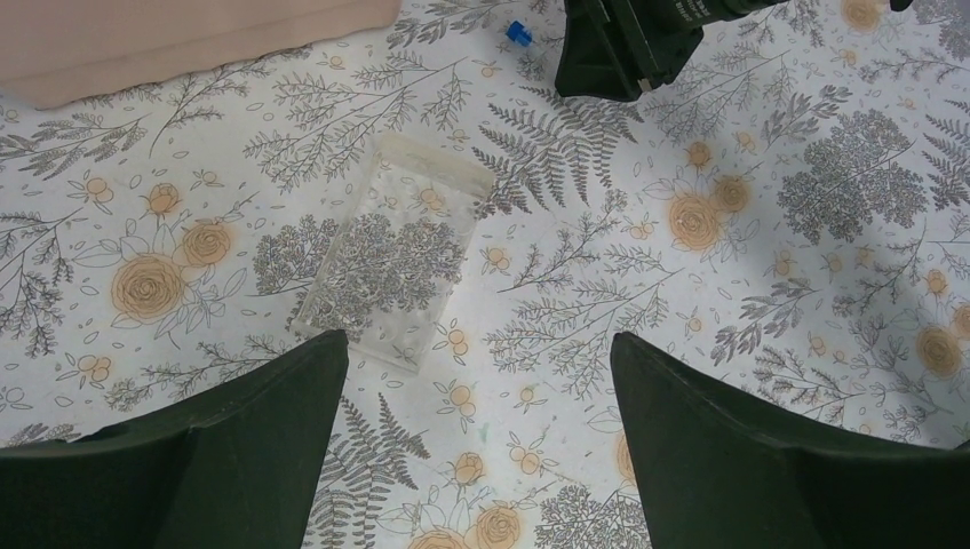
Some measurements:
Input: If the robot grabbed at the view's centre and missed the floral table cover at (729, 216), which way should the next attempt move, left or right? Answer in JSON.
Output: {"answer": "right"}
Input: Which side of the floral table cover at (729, 216) would you tap to send it toward the middle of the picture, right or left? Answer in JSON.
Output: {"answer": "right"}
